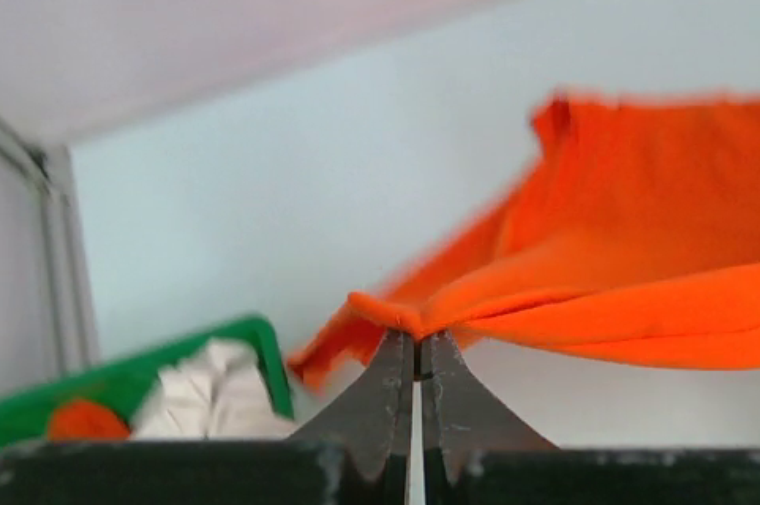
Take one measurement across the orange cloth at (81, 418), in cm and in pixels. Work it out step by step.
Actual size ~ 5.5 cm
Endpoints: (49, 419), (117, 417)
Apparent size = sqrt((117 - 49)**2 + (419 - 417)**2) = 68 px
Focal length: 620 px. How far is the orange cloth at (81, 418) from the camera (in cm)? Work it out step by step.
Distance = focal length * actual size / apparent size = 620 * 5.5 / 68 = 50.1 cm
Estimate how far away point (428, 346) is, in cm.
12.5
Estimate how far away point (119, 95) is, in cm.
67.4
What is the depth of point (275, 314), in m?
0.578
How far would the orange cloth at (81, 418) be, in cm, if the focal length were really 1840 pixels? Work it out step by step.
Distance = focal length * actual size / apparent size = 1840 * 5.5 / 68 = 148.8 cm
